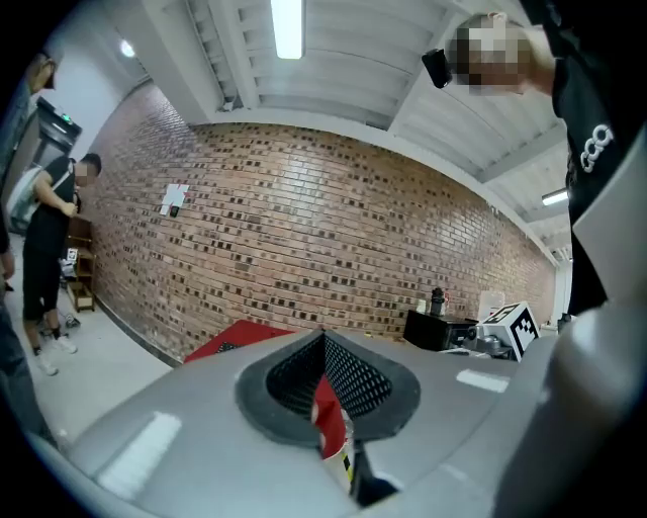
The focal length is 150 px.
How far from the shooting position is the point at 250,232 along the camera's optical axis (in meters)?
1.073

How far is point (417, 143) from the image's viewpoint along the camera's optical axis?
54.17 inches

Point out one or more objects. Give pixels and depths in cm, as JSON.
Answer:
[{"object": "red cloth", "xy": [236, 337], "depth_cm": 71.4}]

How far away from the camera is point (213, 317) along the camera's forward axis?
3.214ft

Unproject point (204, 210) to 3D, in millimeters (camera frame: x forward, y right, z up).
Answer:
(1051, -983, 375)

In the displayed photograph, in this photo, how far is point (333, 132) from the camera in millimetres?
1230

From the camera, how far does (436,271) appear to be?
119.0 cm

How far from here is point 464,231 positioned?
1278 mm

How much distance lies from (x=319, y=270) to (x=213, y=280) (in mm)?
817

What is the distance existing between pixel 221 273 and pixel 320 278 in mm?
749

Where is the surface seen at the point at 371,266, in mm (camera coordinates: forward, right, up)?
(1134, 367, -80)

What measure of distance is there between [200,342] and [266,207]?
121.9cm

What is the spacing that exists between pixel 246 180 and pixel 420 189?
157.4 cm

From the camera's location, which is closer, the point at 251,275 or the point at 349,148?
the point at 251,275

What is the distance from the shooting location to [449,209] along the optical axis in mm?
1278

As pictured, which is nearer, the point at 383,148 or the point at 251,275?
the point at 251,275

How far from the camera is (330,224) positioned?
1136 mm
